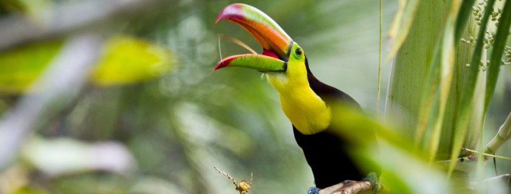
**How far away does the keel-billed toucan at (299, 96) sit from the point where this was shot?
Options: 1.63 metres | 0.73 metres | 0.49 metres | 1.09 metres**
1.63 metres

